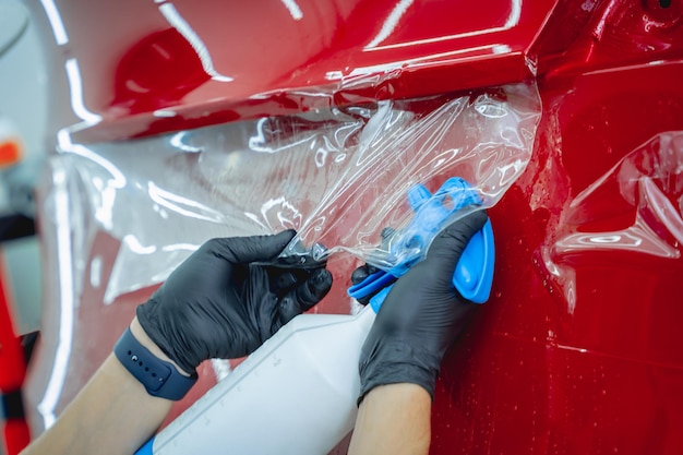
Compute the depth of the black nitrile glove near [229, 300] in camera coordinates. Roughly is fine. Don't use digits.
six hundred sixty-five millimetres
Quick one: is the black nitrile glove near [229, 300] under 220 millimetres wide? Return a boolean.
true
